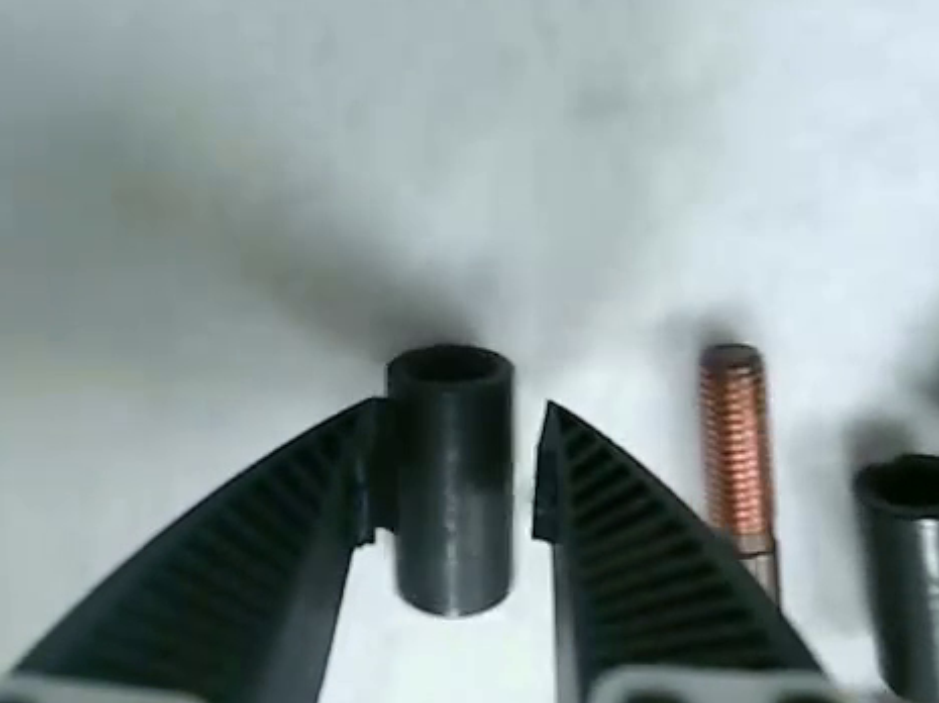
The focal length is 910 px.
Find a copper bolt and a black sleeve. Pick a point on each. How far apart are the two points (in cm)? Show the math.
Copper bolt: at (736, 443), depth: about 13.6 cm
Black sleeve: at (453, 512), depth: about 12.5 cm
Difference across the image: about 4.3 cm
Depth difference = 13.6 - 12.5 = 1.1 cm
Distance = sqrt(difference across the image^2 + depth difference^2) = sqrt(4.3^2 + 1.1^2) = 4.4 cm
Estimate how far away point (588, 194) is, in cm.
13.1
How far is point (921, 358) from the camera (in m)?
0.14
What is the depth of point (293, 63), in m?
0.13
